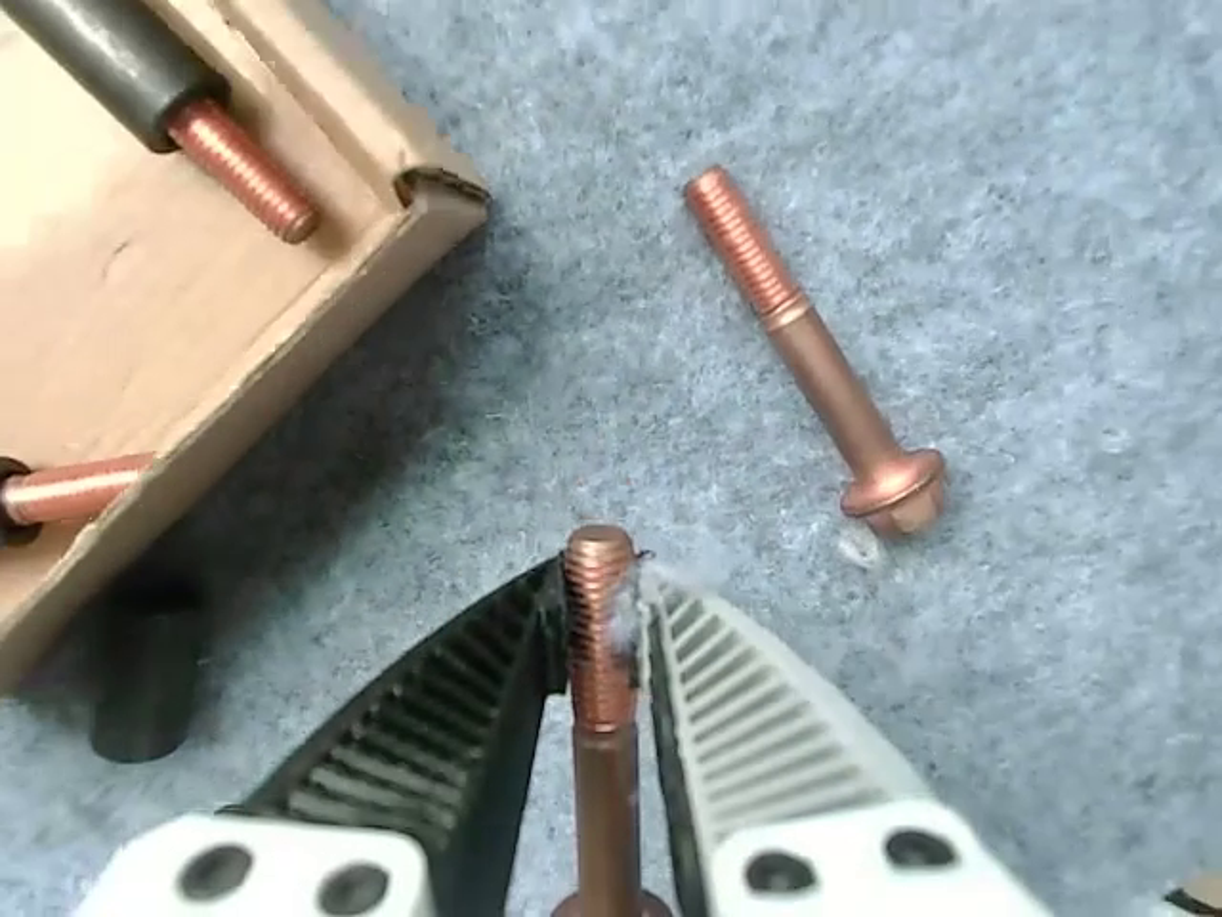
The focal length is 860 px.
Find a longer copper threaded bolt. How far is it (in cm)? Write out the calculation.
Pixel: (892, 491)
Endpoints: (708, 240), (925, 526)
Span in pixels = sqrt((925 - 708)^2 + (526 - 240)^2) = 359 px
Physical span ≈ 6.5 cm
Depth = focal length * physical span / span in pixels = 860 * 6.5 / 359 = 15.6 cm
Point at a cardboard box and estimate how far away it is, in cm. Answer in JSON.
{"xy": [167, 329], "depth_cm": 16.1}
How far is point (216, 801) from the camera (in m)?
0.19
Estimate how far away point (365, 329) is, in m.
0.16
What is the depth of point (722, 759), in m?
0.09
